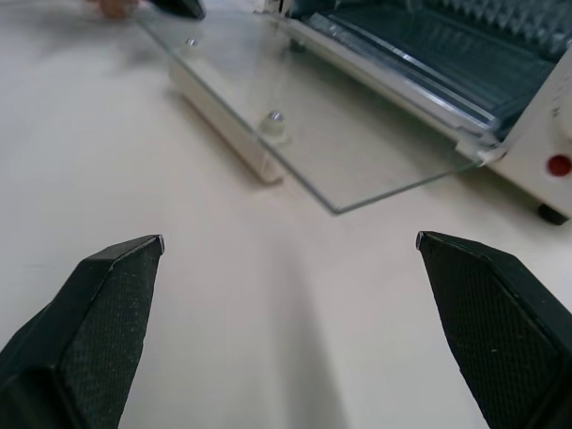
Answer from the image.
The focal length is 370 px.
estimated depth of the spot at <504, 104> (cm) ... 27.1
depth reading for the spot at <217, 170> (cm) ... 22.0
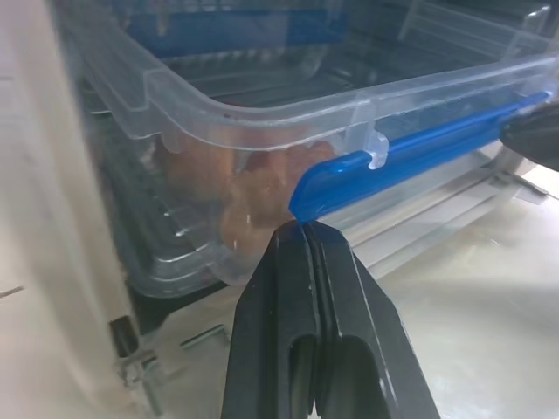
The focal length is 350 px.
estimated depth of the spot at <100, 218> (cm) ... 8.6
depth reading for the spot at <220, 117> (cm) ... 7.9
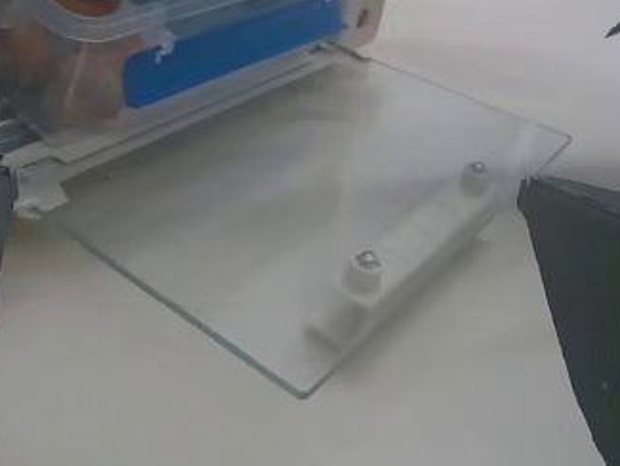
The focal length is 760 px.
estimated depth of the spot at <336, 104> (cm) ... 43.1
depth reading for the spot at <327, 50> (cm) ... 41.0
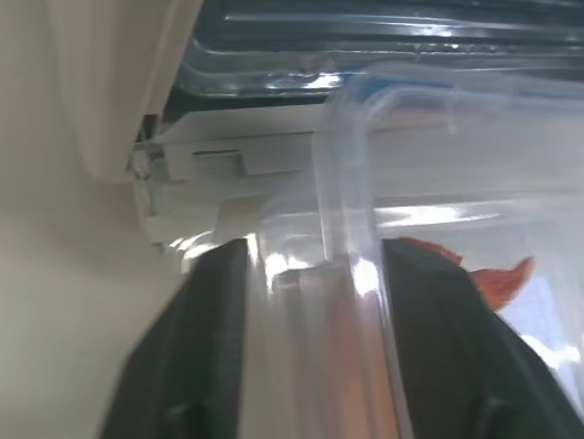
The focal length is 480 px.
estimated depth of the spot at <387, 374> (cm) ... 8.5
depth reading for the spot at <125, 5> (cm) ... 7.9
